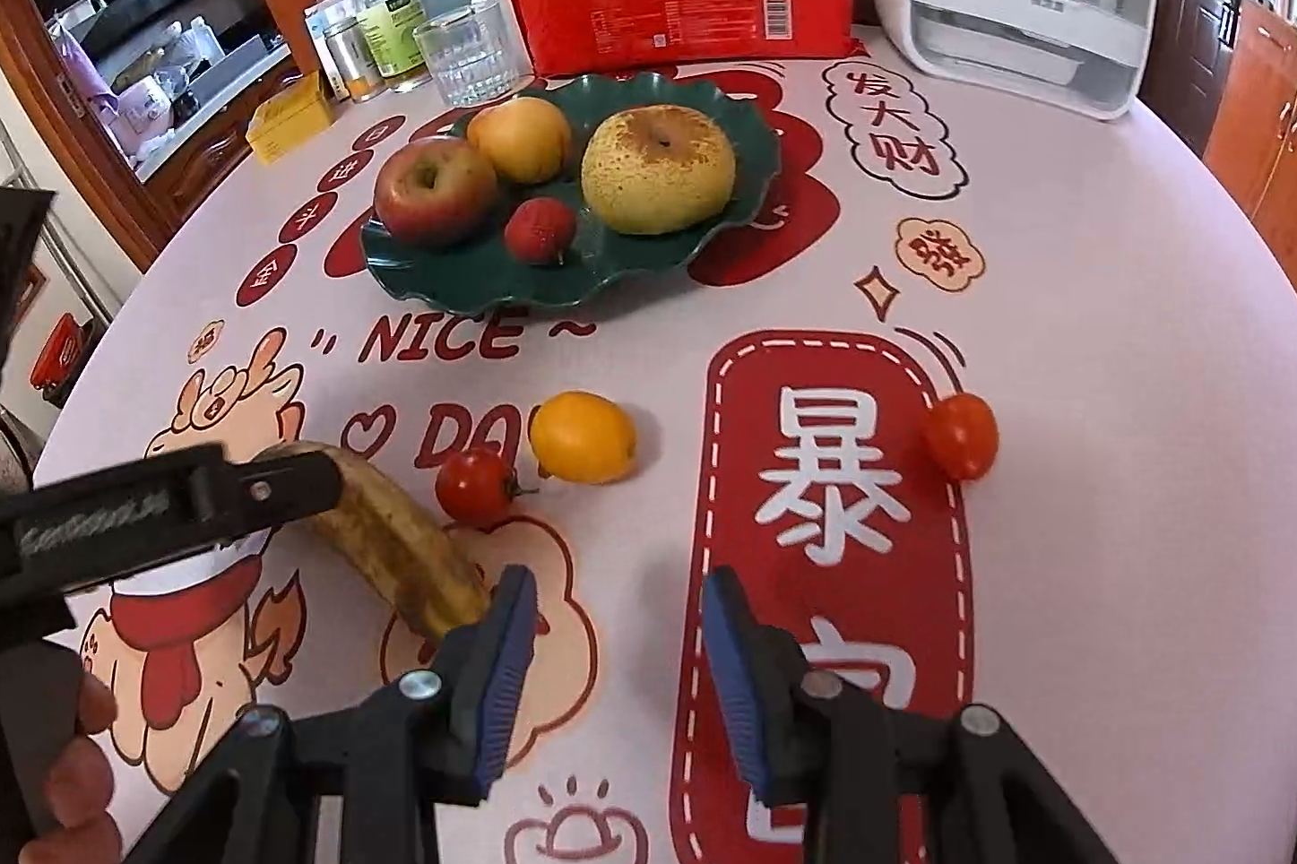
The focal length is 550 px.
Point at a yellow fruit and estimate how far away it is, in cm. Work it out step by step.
Position in the image: (583, 437)
Edges: (529, 430), (635, 444)
Span in pixels = sqrt((635 - 529)^2 + (444 - 430)^2) = 107 px
Real span: about 3.7 cm
Distance from the camera = focal length * real span / span in pixels = 550 * 3.7 / 107 = 19.0 cm
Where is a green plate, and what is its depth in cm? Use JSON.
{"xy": [473, 275], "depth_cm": 26.2}
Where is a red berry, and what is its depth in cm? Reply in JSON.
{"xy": [538, 235], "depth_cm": 23.6}
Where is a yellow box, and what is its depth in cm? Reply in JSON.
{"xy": [284, 122], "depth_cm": 46.7}
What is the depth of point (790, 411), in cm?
19.9
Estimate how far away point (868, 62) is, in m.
0.360
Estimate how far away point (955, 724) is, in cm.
6.4
